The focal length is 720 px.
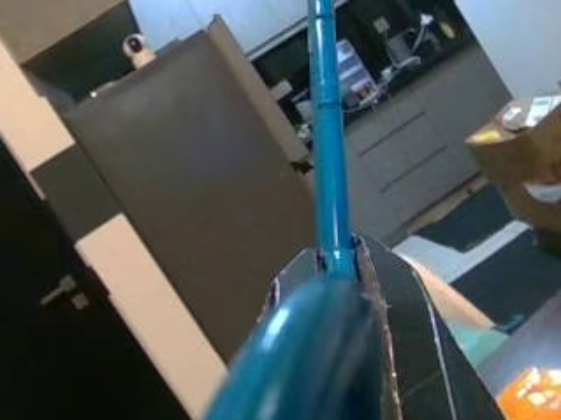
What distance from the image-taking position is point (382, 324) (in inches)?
3.27

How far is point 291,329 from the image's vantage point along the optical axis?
0.062 meters

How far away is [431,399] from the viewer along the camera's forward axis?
73 mm

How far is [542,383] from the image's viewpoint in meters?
0.607

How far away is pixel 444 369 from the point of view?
7.7 cm
